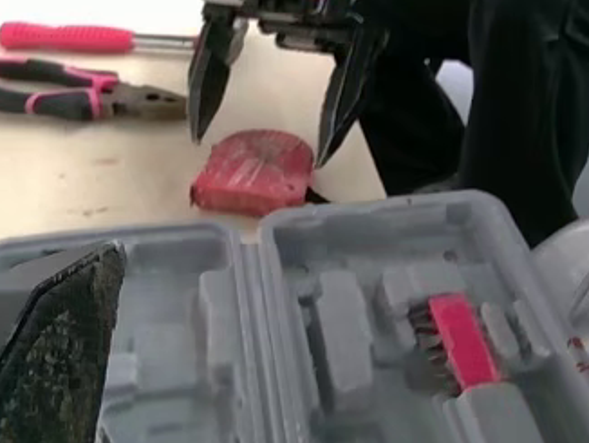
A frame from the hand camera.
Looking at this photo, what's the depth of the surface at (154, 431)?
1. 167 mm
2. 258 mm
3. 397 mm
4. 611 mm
2
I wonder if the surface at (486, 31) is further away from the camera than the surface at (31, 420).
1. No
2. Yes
2
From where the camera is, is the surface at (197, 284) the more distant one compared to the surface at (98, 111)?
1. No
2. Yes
1
